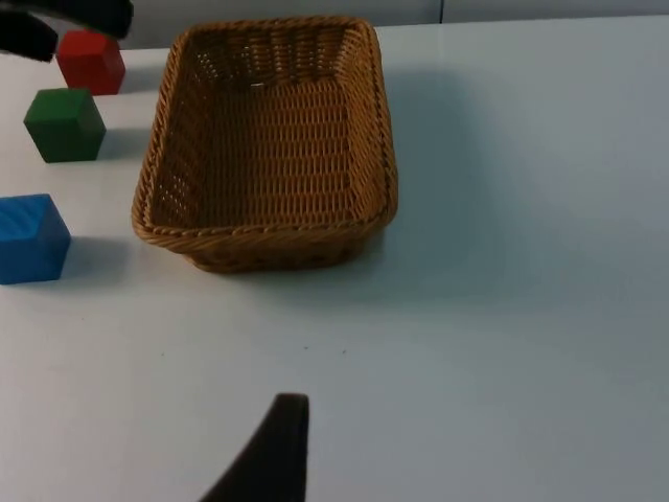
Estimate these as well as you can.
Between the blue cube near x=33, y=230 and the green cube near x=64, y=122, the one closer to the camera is the blue cube.
